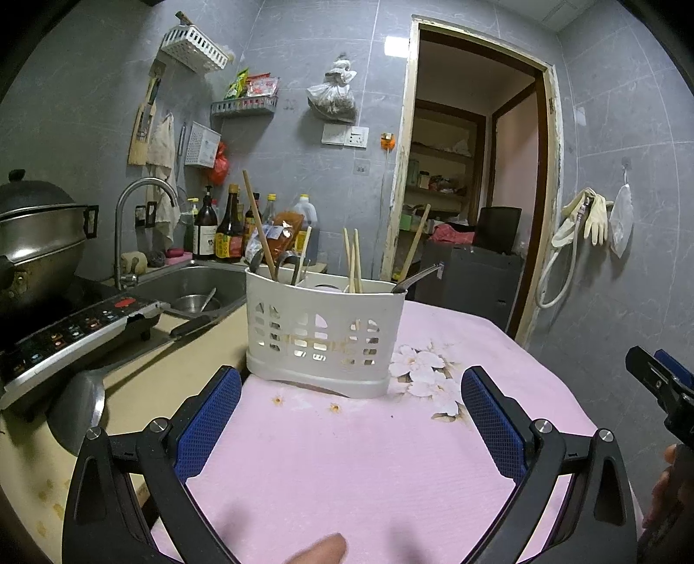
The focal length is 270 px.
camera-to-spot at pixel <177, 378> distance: 256 millimetres
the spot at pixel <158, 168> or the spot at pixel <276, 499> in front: the spot at pixel <276, 499>
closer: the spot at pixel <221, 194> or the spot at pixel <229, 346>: the spot at pixel <229, 346>
